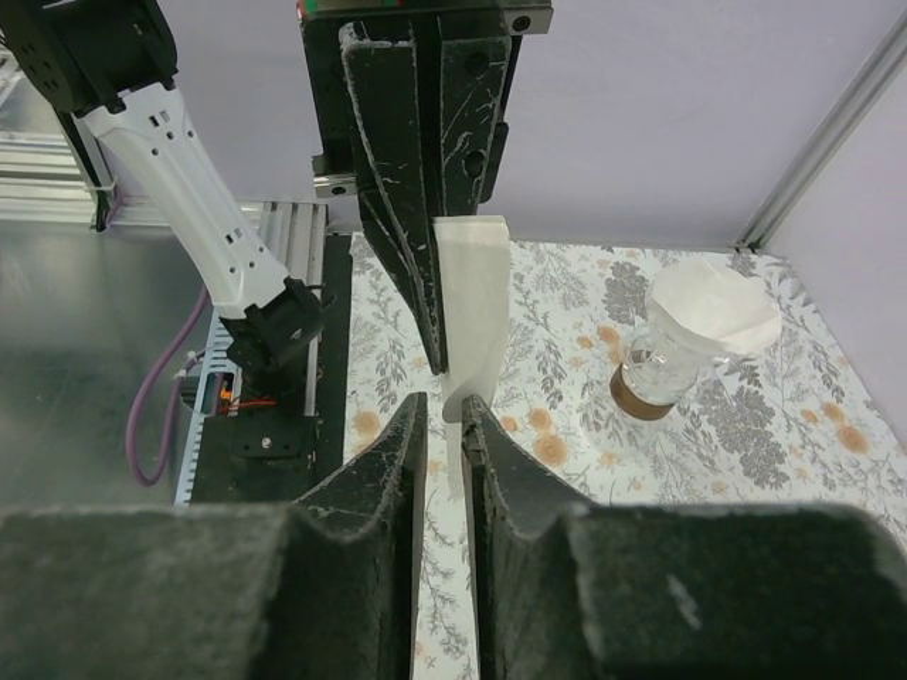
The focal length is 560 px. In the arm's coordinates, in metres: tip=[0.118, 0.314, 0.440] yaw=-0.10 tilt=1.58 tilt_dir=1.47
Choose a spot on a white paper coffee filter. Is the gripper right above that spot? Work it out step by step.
White paper coffee filter: at (719, 312)
Going straight down, the gripper lands at: (372, 675)
Error right in the image ≈ 0.274 m
Error up in the image ≈ 0.244 m
Image right, in the arm's axes = (cos(yaw), sin(yaw)) = (cos(-0.10), sin(-0.10)) = (0.995, -0.100)
Image up, in the arm's axes = (-sin(yaw), cos(yaw)) = (0.100, 0.995)
Move = error right × image right + error up × image up = 0.274 × (0.995, -0.100) + 0.244 × (0.100, 0.995) = (0.297, 0.215) m
Goal = tip + move = (0.118, 0.314) + (0.297, 0.215) = (0.415, 0.529) m
Length of the move = √(0.297² + 0.215²) = 0.367 m
Lined up (within 0.02 m)? 0.367 ≥ 0.02, so no
